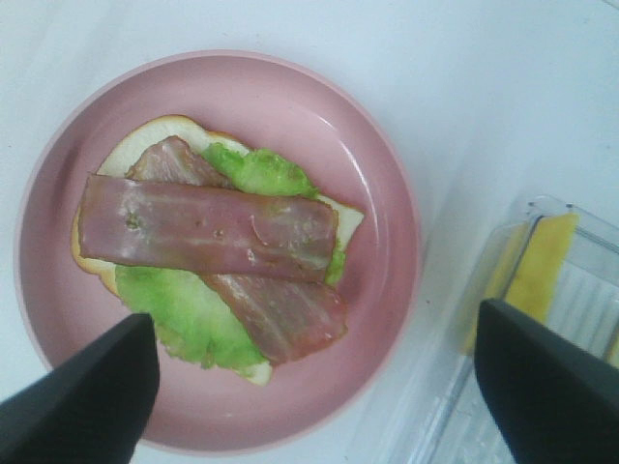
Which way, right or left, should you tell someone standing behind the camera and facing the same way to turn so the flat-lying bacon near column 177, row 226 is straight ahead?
left
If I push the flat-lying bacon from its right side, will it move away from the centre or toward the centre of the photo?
away from the centre
